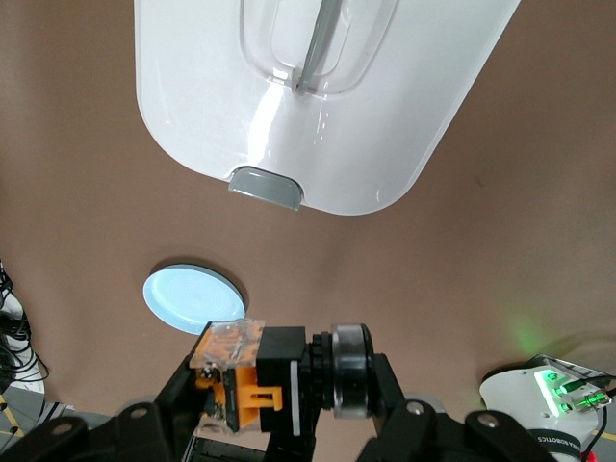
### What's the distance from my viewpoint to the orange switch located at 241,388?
12.5 centimeters

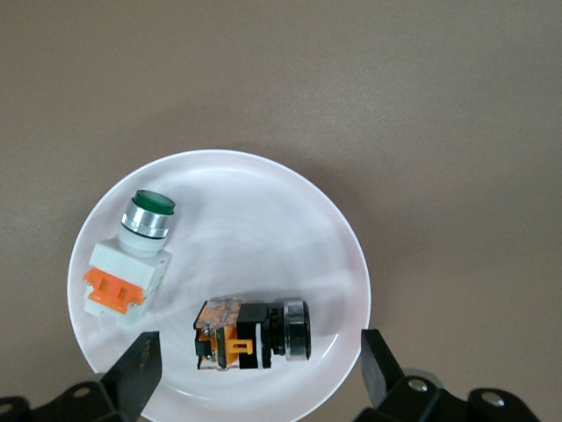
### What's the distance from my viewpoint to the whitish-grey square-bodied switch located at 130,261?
19.2 centimeters

